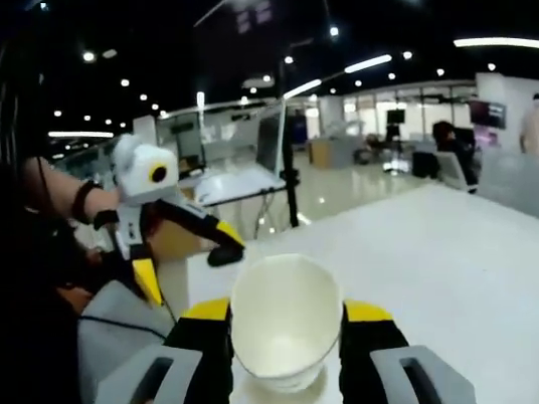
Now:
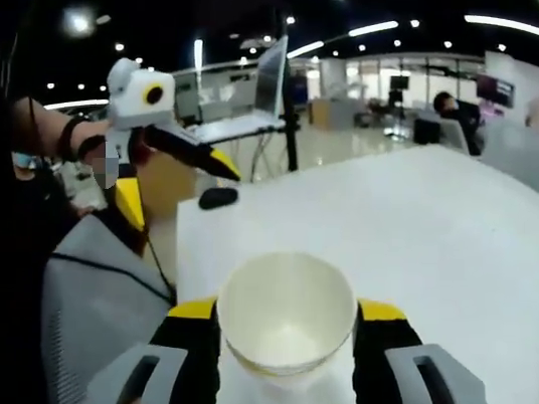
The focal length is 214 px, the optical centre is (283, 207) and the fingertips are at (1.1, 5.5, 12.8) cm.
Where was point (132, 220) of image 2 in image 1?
[151, 298]
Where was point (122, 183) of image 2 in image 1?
[138, 264]
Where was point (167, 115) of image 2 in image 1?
[172, 189]
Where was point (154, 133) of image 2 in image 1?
[162, 205]
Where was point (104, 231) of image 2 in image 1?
[125, 294]
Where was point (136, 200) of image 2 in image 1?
[152, 280]
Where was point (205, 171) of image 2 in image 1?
[213, 241]
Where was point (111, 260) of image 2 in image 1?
[134, 320]
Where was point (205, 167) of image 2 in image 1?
[212, 238]
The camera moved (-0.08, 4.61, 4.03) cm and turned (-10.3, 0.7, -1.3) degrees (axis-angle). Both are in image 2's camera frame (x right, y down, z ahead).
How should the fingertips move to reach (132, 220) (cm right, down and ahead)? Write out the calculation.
Same point in image 1: (151, 298)
Lens distortion: too large to triangulate
Estimated depth ~ 13.7 cm
Right of the camera ~ -11.9 cm
Down from the camera ~ 1.0 cm
From the fingertips = (right, down, depth) - fingertips = (-11.9, 1.0, 13.7) - (1.1, 5.5, 12.8) = (-13.0, -4.5, 0.9) cm
Between the fingers? no
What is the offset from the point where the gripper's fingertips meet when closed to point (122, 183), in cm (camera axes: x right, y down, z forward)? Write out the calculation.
Same point in image 1: (138, 264)
Lens distortion: too large to triangulate
Estimated depth ~ 14.1 cm
Right of the camera ~ -13.6 cm
Down from the camera ~ -2.0 cm
From the fingertips = (right, down, depth) - fingertips = (-13.6, -2.0, 14.1) - (1.1, 5.5, 12.8) = (-14.7, -7.5, 1.3) cm
Between the fingers? no
